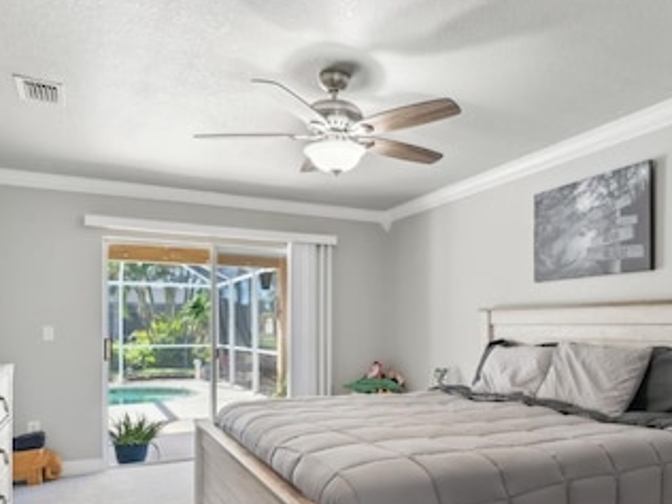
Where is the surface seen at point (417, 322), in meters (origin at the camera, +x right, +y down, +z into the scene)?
(0.81, 0.70, 5.36)

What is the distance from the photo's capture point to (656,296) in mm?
3041

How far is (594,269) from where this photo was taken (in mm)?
3419

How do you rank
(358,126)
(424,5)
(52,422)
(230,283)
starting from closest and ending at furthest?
(424,5) → (358,126) → (52,422) → (230,283)

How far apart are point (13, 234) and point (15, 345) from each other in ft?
2.90

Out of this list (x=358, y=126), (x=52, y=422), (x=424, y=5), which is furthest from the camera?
(x=52, y=422)

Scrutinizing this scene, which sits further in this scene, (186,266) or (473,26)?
(186,266)

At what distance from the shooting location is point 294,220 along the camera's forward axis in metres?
5.66

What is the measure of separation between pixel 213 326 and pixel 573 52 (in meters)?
3.98

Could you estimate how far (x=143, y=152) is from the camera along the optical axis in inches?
165

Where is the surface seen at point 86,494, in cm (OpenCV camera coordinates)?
(-180, 178, 410)

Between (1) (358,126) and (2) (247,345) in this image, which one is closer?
(1) (358,126)

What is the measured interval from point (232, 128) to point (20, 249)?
7.79 feet

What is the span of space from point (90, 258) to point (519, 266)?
140 inches

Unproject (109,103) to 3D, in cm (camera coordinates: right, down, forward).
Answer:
(-121, -78, 335)

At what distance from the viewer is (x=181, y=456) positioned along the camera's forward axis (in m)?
5.26

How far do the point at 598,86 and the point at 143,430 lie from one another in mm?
4465

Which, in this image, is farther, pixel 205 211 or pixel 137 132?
pixel 205 211

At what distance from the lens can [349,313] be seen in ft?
19.0

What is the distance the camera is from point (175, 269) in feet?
18.3

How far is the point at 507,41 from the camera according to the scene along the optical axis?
2.52m

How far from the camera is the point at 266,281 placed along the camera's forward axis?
5.93 metres

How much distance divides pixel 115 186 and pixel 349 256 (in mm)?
2219
